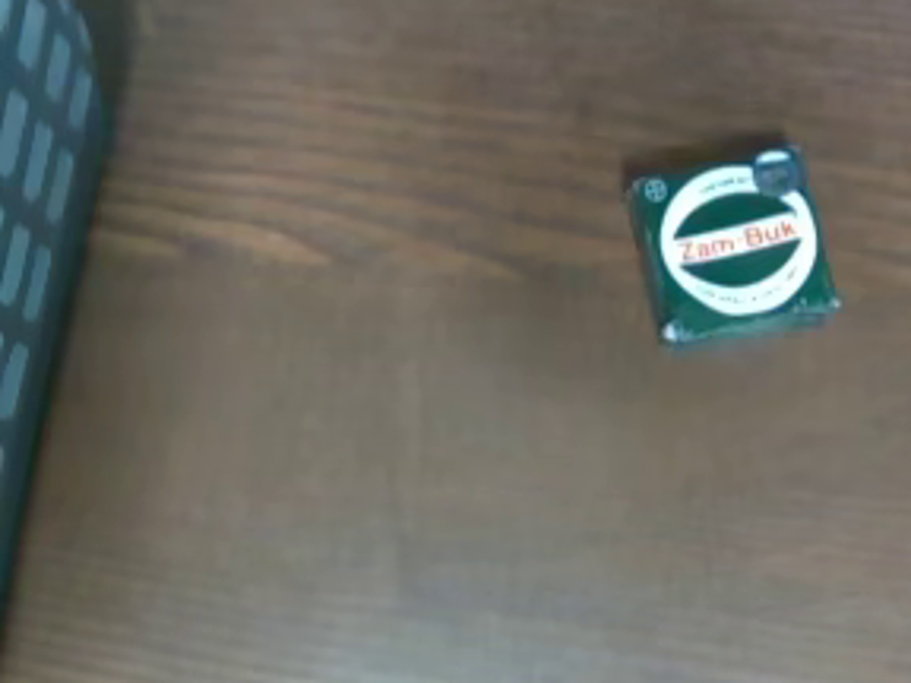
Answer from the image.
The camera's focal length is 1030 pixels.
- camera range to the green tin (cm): 37.6
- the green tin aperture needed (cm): 6.4
